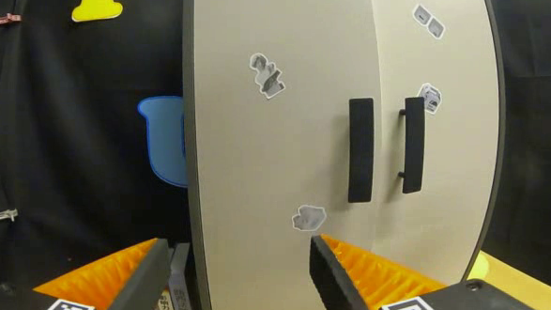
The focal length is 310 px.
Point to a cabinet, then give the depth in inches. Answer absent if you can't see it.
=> (339, 116), 15.1 in
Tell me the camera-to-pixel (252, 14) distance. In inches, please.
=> Estimated at 14.3 in.
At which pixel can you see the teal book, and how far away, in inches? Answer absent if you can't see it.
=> absent
